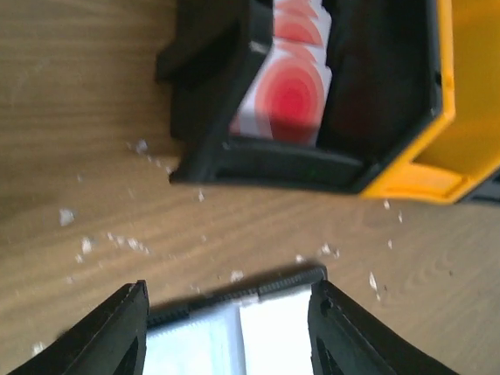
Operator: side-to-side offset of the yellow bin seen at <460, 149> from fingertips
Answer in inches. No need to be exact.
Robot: 7 inches right, more or less.
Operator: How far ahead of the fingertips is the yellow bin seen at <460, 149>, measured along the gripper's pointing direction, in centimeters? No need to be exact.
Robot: About 17 centimeters, forward only.
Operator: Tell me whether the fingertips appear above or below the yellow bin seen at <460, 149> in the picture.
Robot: The fingertips appear below the yellow bin seen at <460, 149> in the picture.
